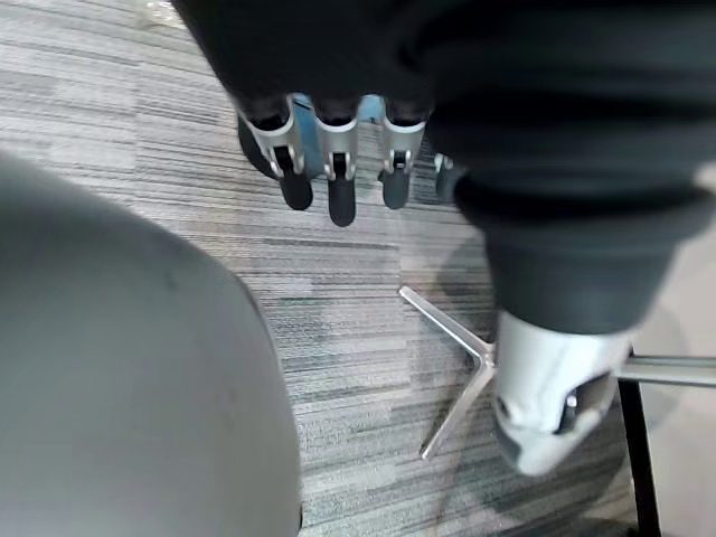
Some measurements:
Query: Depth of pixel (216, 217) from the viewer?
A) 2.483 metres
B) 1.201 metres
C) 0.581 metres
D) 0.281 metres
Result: C) 0.581 metres
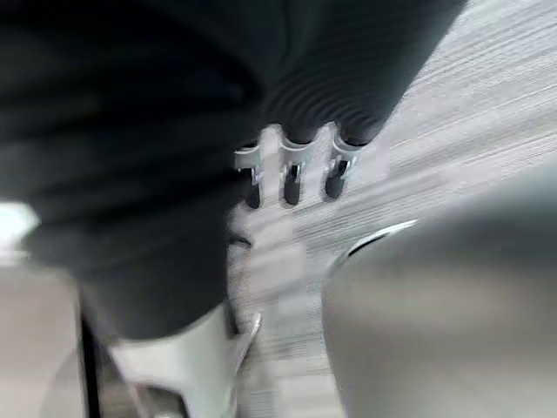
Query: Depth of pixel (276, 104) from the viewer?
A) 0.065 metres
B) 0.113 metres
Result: A) 0.065 metres
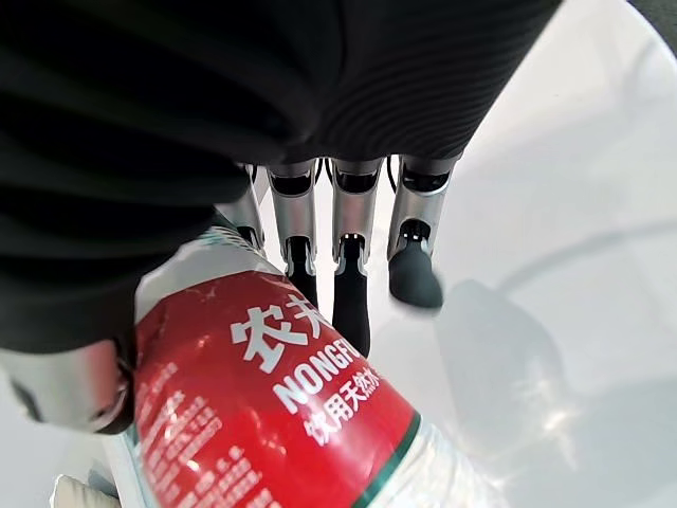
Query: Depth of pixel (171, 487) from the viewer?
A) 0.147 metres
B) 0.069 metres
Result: B) 0.069 metres
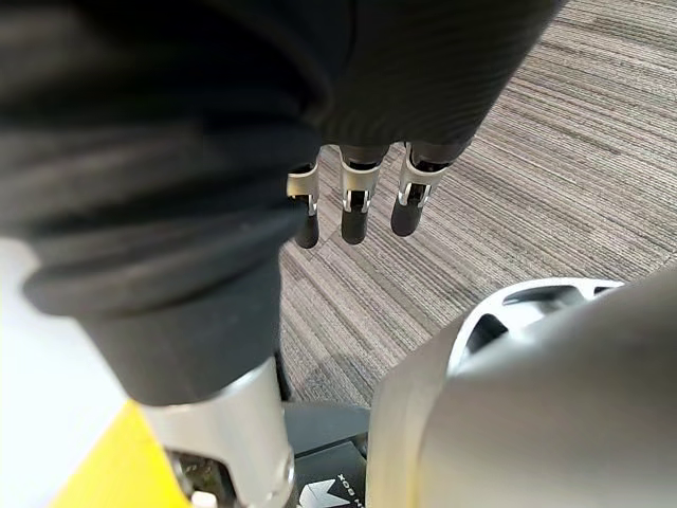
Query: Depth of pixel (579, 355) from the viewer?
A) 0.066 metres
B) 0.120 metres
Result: A) 0.066 metres
